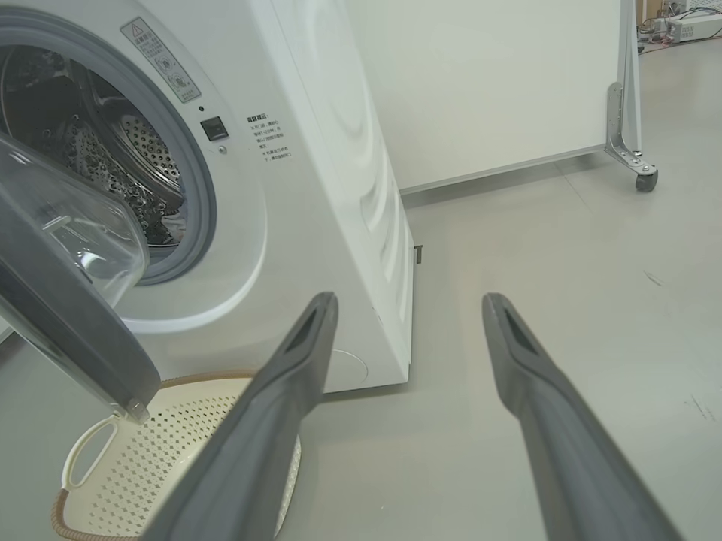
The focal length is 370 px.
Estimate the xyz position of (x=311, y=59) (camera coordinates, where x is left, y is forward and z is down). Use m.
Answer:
(0.056, 0.445, -0.241)

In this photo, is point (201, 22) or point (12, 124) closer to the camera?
point (201, 22)

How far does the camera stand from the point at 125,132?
784 millimetres

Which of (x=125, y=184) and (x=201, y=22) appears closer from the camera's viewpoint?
(x=201, y=22)

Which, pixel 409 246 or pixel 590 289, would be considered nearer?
pixel 590 289

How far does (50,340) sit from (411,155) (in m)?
0.942

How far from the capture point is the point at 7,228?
21.8cm

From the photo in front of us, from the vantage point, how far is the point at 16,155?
1.096 feet

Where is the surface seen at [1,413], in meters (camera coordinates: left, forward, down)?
(0.885, 0.917, 0.352)

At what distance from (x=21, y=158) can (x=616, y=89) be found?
1147 millimetres

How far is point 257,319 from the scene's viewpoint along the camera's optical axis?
1.709 feet

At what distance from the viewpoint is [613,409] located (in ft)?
1.495

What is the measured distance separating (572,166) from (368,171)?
0.819 meters

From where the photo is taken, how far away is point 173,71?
1.222 ft

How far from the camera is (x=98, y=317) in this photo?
0.846 feet

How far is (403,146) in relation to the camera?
1.032 m

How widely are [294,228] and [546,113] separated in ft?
2.767
